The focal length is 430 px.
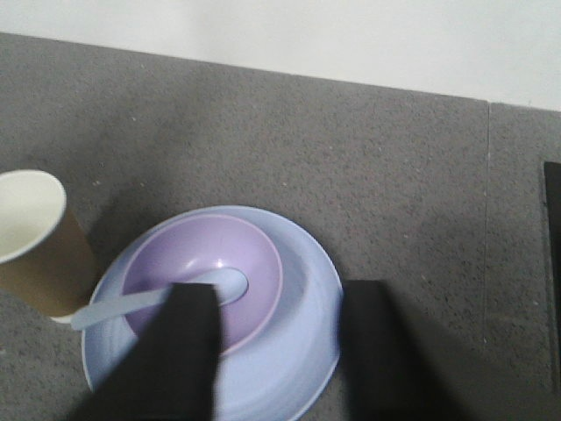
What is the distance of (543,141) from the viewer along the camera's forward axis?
526mm

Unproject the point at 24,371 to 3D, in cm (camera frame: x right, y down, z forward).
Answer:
(-22.1, 15.1, 37.4)

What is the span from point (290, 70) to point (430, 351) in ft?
1.971

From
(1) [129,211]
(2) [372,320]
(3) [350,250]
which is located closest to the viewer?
(2) [372,320]

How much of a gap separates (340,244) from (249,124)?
22.0cm

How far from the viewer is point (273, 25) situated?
1.960ft

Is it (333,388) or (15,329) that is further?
(15,329)

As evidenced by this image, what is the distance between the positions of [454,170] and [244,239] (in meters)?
0.264

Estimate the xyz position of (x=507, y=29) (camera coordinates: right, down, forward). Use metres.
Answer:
(0.261, -0.192, 0.507)

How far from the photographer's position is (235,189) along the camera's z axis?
498 mm

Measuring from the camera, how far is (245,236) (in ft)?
1.300

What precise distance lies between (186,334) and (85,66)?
0.699 metres

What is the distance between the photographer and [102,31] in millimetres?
698

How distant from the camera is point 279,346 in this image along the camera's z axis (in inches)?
14.53

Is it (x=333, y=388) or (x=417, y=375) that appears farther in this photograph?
(x=333, y=388)

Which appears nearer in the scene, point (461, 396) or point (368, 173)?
point (461, 396)

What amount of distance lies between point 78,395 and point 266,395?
0.515ft

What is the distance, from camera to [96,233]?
468 mm

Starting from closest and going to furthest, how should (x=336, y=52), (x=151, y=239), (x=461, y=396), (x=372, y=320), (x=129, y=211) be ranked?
(x=461, y=396) < (x=372, y=320) < (x=151, y=239) < (x=129, y=211) < (x=336, y=52)

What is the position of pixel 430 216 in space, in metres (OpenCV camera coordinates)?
(0.157, 0.022, 0.461)

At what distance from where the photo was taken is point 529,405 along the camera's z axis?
0.213 feet

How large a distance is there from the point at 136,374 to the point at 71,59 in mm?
739

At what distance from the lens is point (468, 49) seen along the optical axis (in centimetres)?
53.8
